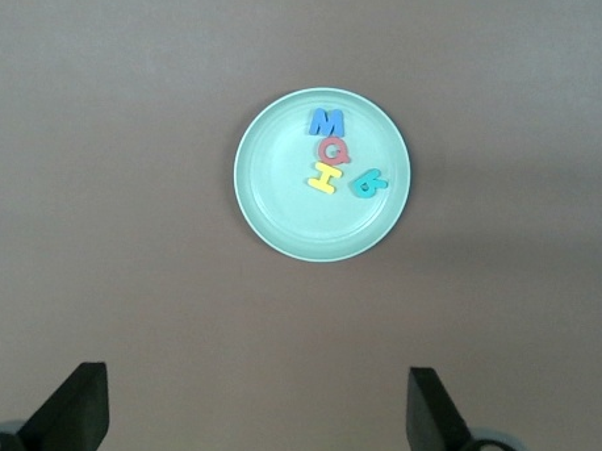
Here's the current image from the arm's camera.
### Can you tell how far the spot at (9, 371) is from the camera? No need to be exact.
26 inches.

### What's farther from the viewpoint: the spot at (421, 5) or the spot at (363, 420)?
The spot at (363, 420).

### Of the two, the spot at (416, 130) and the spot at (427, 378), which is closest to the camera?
The spot at (427, 378).

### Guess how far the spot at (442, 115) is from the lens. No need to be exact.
23 inches.

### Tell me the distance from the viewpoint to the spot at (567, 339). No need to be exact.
26 inches.

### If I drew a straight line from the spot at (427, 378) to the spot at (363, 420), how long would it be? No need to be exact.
23 inches.

